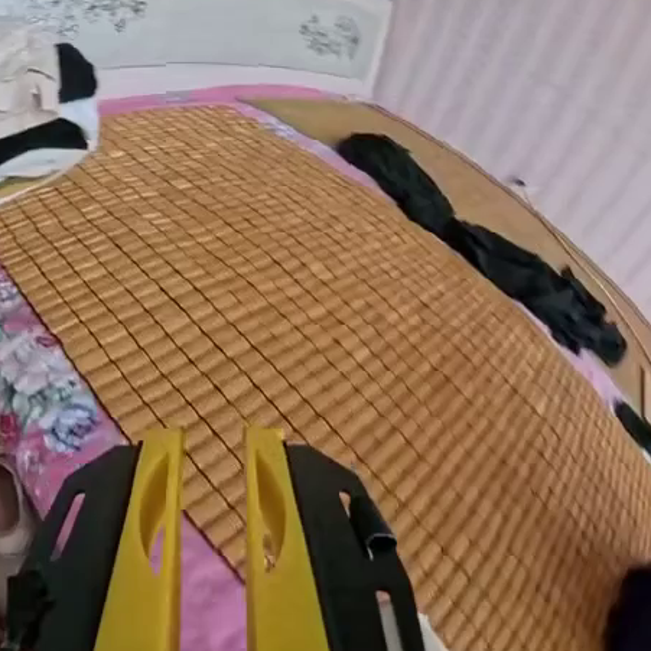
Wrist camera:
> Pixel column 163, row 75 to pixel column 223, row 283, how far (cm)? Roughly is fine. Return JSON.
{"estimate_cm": 100}
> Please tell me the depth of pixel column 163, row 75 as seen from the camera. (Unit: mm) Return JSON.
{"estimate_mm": 1173}
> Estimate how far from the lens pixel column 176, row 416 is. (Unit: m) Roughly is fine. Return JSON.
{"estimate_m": 0.43}
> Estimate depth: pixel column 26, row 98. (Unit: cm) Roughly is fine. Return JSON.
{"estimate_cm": 47}
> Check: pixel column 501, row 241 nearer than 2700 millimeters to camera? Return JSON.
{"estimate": true}
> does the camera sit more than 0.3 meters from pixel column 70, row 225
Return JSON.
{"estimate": true}
